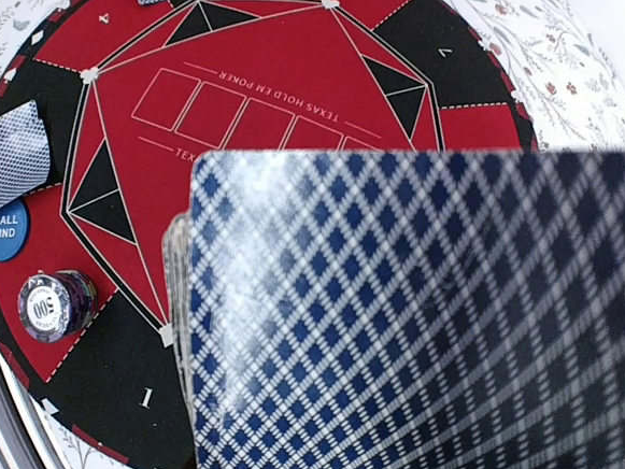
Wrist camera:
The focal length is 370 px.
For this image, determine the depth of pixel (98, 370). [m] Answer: 0.195 m from the camera.
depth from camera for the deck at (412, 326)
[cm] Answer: 4.2 cm.
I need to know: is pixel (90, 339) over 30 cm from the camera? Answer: no
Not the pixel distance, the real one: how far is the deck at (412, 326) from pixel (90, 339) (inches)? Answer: About 8.9 in apart.
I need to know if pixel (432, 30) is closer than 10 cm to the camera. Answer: no
